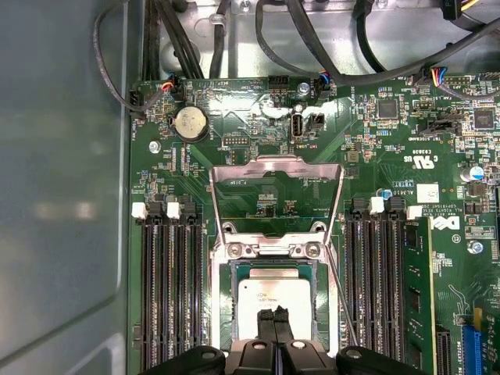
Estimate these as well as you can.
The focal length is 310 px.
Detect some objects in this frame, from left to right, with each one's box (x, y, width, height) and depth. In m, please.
black cable: [92, 0, 71, 112]; 0.158 m
green motherboard: [127, 76, 373, 299]; 0.170 m
black cable: [148, 0, 12, 80]; 0.215 m
black cable: [155, 0, 40, 79]; 0.210 m
black cable: [158, 0, 46, 79]; 0.209 m
black RAM slot: [159, 225, 12, 137]; 0.187 m
black RAM slot: [170, 224, 16, 132]; 0.189 m
black RAM slot: [190, 225, 13, 121]; 0.189 m
black cable: [209, 0, 22, 78]; 0.211 m
metal CPU socket bracket: [209, 155, 135, 196]; 0.185 m
black cable: [285, 0, 215, 86]; 0.139 m
black RAM slot: [345, 220, 12, 125]; 0.185 m
black RAM slot: [353, 220, 13, 127]; 0.184 m
black cable: [355, 13, 31, 60]; 0.198 m
black RAM slot: [379, 218, 12, 138]; 0.182 m
black RAM slot: [385, 214, 20, 147]; 0.181 m
black cable: [438, 84, 62, 17]; 0.174 m
black cable: [450, 13, 50, 27]; 0.175 m

